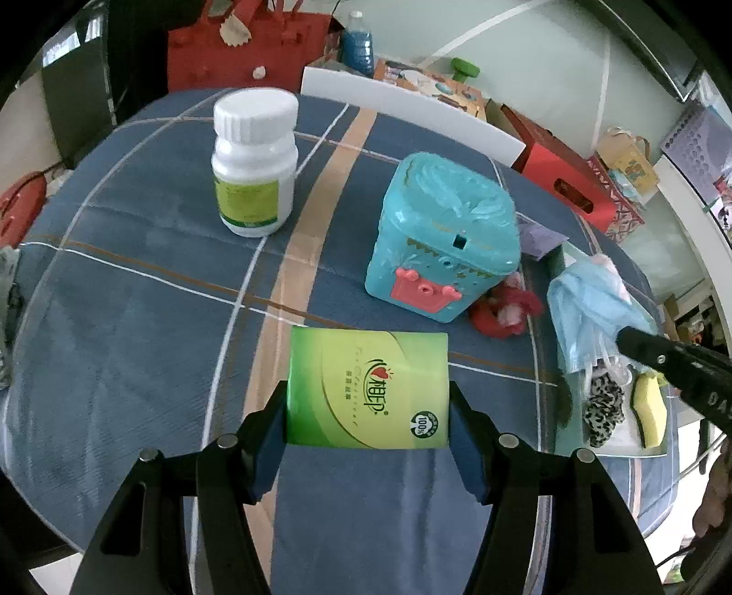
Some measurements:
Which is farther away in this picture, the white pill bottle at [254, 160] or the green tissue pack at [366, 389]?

The white pill bottle.

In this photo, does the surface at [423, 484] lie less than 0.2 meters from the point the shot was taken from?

Yes.

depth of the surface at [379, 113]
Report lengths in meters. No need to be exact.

0.34 meters.

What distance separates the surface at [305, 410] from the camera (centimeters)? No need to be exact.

10 centimeters.

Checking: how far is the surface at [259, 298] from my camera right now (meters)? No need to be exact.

0.17 meters.

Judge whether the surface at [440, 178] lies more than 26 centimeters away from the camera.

No.

